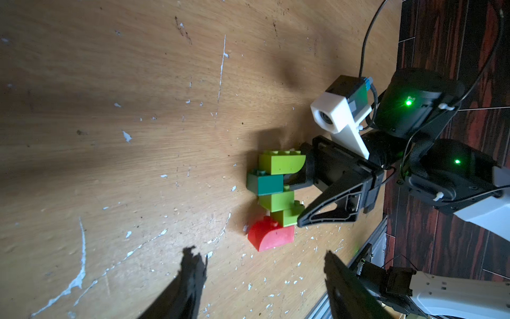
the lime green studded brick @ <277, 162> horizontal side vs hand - Right.
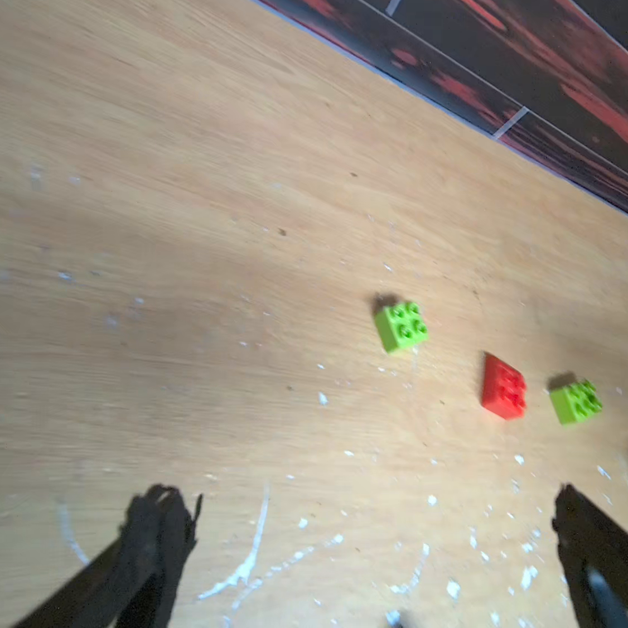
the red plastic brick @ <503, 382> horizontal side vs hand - Right.
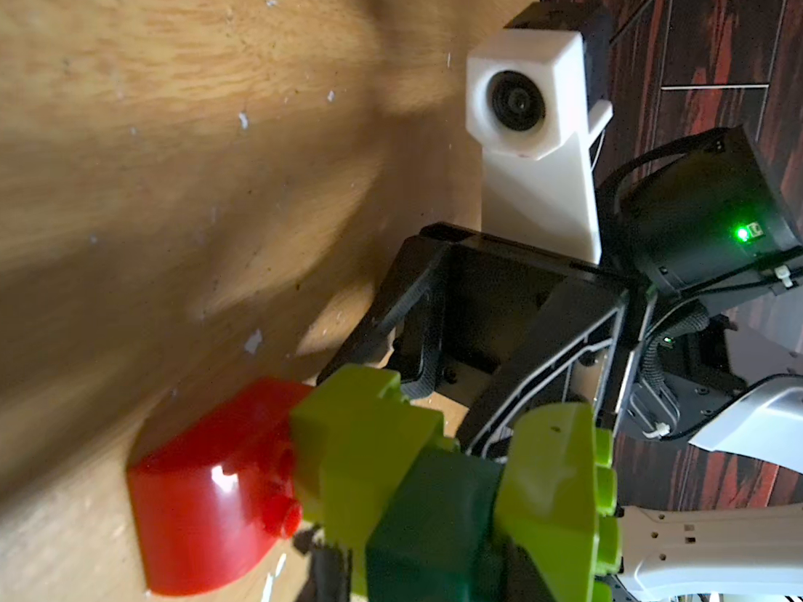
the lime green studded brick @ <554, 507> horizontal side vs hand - Right.
